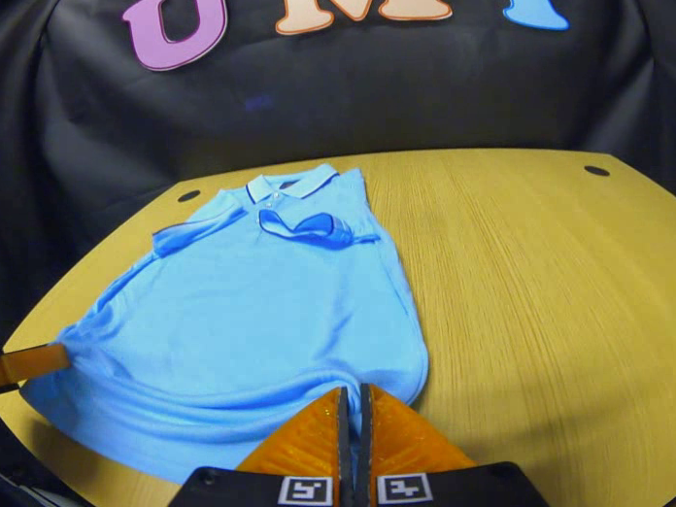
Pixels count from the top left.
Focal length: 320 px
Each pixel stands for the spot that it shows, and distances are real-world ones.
The vector from point (372,86) to point (153,422) has a length of 67cm.
The actual distance between point (238,425) and point (133,297) is close to 25cm.
Point (322,344) is at a depth of 23cm.
Looking through the camera, point (133,297) is about 32cm away.
Point (238,425) sits 16cm from the camera.
The direct distance between point (371,351) and point (322,344) works out to 4cm.
The depth gap between point (371,351) and the farther point (280,104) is 36cm.
